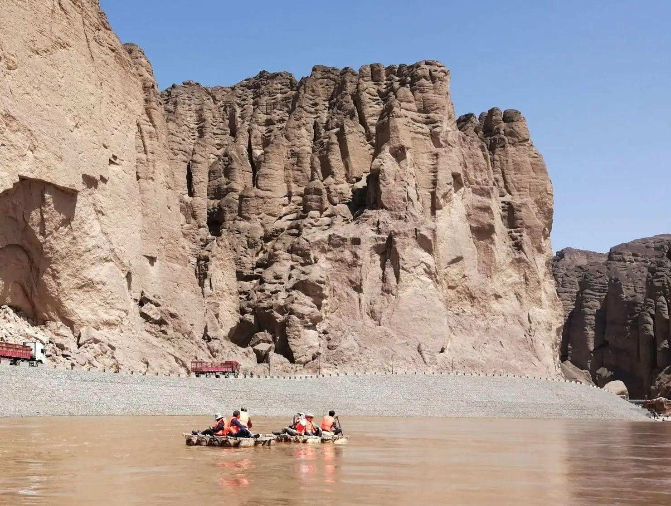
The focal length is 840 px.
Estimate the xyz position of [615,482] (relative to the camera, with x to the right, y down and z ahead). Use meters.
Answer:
(5.94, 4.87, 17.77)

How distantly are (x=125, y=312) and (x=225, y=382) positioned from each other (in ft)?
39.4

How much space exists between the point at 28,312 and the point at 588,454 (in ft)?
136

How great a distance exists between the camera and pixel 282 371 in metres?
68.4

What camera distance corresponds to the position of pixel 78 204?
57281 millimetres

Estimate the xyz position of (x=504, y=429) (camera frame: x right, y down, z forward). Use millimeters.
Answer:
(8039, 8373, 39844)

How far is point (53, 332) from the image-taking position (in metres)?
54.9

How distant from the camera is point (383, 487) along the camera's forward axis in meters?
16.1

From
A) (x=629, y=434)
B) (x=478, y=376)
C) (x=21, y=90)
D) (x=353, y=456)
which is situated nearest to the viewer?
(x=353, y=456)

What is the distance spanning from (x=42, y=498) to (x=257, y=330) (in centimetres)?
6398

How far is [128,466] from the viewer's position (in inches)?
730

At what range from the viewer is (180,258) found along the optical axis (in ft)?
238

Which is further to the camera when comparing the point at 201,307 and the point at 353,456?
the point at 201,307

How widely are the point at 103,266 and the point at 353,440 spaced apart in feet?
116

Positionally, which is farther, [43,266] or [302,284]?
[302,284]

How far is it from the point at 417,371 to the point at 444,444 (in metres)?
45.2

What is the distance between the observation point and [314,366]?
70.4 meters

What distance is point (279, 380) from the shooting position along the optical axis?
56.4m

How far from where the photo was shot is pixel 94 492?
48.4ft

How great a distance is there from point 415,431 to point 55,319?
3039cm

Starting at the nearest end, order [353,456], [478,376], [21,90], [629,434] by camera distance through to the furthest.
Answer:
[353,456]
[629,434]
[21,90]
[478,376]

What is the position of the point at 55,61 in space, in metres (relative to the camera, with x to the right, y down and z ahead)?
(-19.21, -13.14, 57.34)
